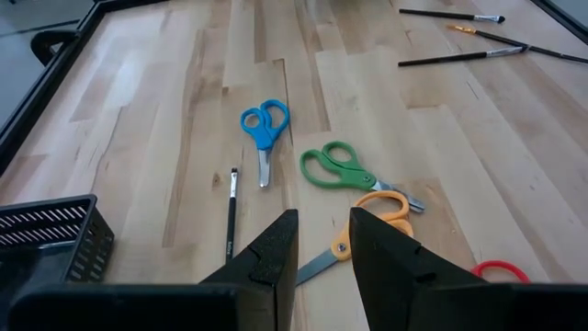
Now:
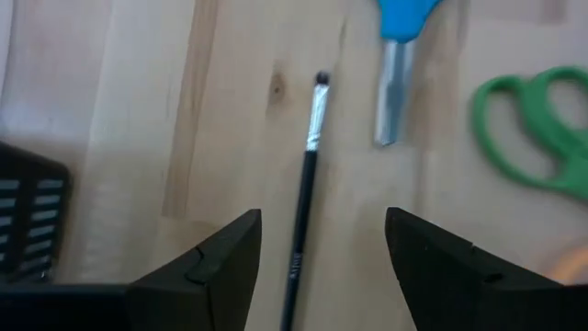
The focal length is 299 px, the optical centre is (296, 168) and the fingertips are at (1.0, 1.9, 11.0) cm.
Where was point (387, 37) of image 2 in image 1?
[259, 148]
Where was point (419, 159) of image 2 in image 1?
[282, 189]
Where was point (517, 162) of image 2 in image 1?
[324, 179]
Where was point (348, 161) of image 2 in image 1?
[250, 199]
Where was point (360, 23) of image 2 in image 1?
[249, 147]
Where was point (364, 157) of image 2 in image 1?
[257, 195]
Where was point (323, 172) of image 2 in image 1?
[239, 207]
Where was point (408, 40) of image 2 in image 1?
[268, 148]
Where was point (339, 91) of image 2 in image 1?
[242, 174]
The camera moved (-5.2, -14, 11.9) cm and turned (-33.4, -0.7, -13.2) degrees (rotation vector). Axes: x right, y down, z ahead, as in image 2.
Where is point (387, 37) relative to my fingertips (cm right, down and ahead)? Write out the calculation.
In image 1: (259, 148)
Lens distortion: small
With the camera's turn undone = (259, 148) rotated by (33.4, 0.7, 13.2) degrees = (285, -68)
Disparity in y = -68 - 37 = -105 px
Pixels from centre = -68 - 168 = -236 px
Depth = (focal length * move down - pixels from centre * move ahead) / disparity = (299 * (-14) - (-236) * 11.9) / (-105) = (-4186 - (-2808.4)) / (-105) = -1377.6 / (-105) = 13.1 cm
Right of the camera = (x - centre x) * depth / focal length = (387 - 296) * 13.1 / 299 = 4.0 cm
Down from the camera = (y - centre y) * depth / focal length = (37 - 168) * 13.1 / 299 = -5.7 cm
From the fingertips = (right, down, depth) - fingertips = (4.0, -5.7, 13.1) - (1.0, 1.9, 11.0) = (3.0, -7.6, 2.1) cm
Between the fingers? no
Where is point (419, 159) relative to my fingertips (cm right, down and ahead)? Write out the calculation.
In image 1: (282, 189)
Lens distortion: small
With the camera's turn undone = (282, 189) rotated by (33.4, 0.7, 13.2) degrees = (301, -3)
Disparity in y = -3 - 159 = -162 px
Pixels from centre = -3 - 168 = -171 px
Depth = (focal length * move down - pixels from centre * move ahead) / disparity = (299 * (-14) - (-171) * 11.9) / (-162) = (-4186 - (-2034.9)) / (-162) = -2151.1 / (-162) = 13.3 cm
Right of the camera = (x - centre x) * depth / focal length = (419 - 296) * 13.3 / 299 = 5.5 cm
Down from the camera = (y - centre y) * depth / focal length = (159 - 168) * 13.3 / 299 = -0.4 cm
From the fingertips = (right, down, depth) - fingertips = (5.5, -0.4, 13.3) - (1.0, 1.9, 11.0) = (4.5, -2.3, 2.3) cm
Between the fingers? no
